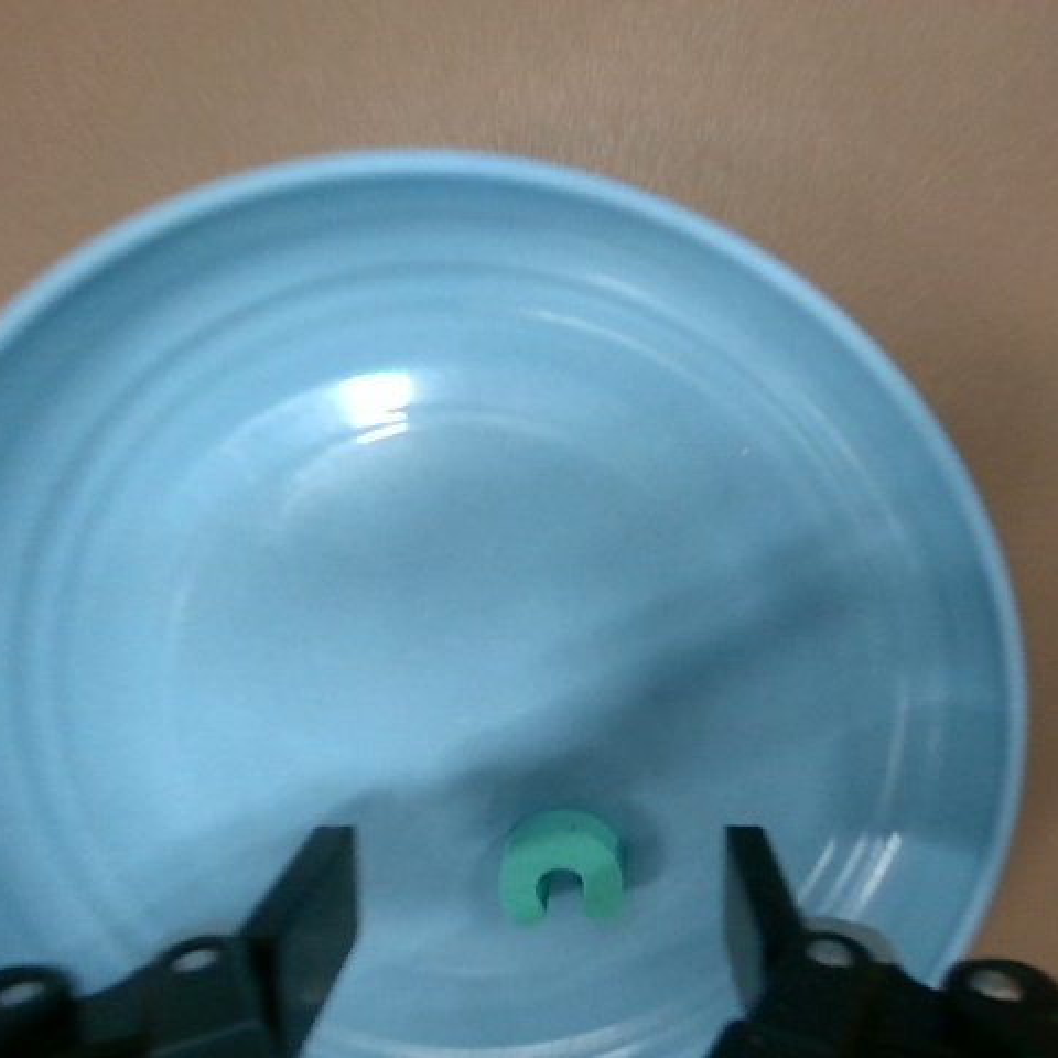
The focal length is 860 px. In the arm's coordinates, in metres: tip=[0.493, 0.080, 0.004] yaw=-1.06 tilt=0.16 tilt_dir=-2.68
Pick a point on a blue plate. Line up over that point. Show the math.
Blue plate: pixel (426, 501)
Where the gripper would land: (539, 861)
Error right in the picture ≈ -0.019 m
Error up in the picture ≈ 0.069 m
Picture right, in the arm's axes = (cos(yaw), sin(yaw)) = (cos(-1.06), sin(-1.06)) = (0.489, -0.872)
Picture up, in the arm's axes = (-sin(yaw), cos(yaw)) = (0.872, 0.489)
Move = error right × picture right + error up × picture up = -0.019 × (0.489, -0.872) + 0.069 × (0.872, 0.489) = (0.051, 0.050) m
Target = tip + move = (0.493, 0.080) + (0.051, 0.050) = (0.544, 0.130) m
Length of the move = √(0.051² + 0.050²) = 0.071 m
Lined up before the move (within 0.02 m)? 0.071 ≥ 0.02, so no
